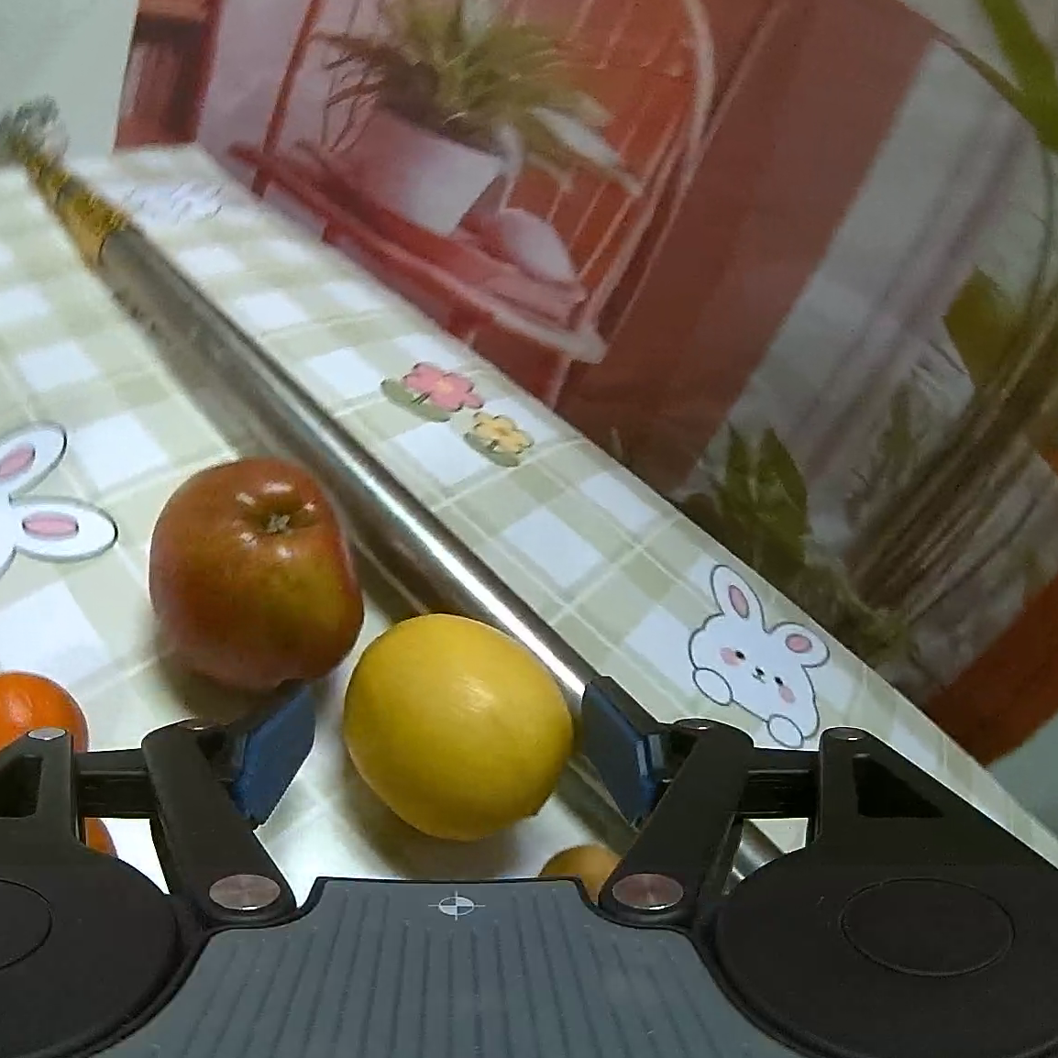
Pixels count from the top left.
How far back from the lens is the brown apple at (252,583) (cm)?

16.0cm

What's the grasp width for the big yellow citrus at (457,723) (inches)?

2.3in

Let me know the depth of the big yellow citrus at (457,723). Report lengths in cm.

15.5cm

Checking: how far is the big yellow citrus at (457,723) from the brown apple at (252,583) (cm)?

5.9cm

